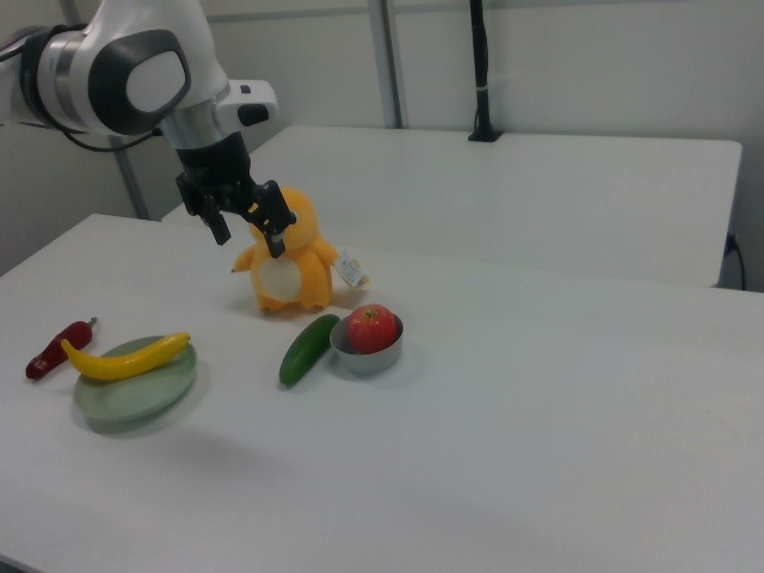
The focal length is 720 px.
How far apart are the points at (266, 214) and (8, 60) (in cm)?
29.8
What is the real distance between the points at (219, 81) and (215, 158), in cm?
8.3
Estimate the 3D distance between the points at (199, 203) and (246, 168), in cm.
12.2
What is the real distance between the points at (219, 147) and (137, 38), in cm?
15.7
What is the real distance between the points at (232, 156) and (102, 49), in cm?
19.4
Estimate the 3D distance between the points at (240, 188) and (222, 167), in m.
0.036
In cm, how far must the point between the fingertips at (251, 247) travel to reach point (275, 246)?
5.4
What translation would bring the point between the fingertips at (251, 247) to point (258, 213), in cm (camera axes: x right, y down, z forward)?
2.0, -3.8, -6.3
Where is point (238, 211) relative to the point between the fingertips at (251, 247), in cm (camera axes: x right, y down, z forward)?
-0.4, -3.9, -6.6
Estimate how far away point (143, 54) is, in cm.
66.4
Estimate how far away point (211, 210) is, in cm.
88.7
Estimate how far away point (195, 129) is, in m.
0.769
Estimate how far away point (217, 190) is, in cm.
86.0
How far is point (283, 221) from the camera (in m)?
0.856
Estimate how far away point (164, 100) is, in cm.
69.1
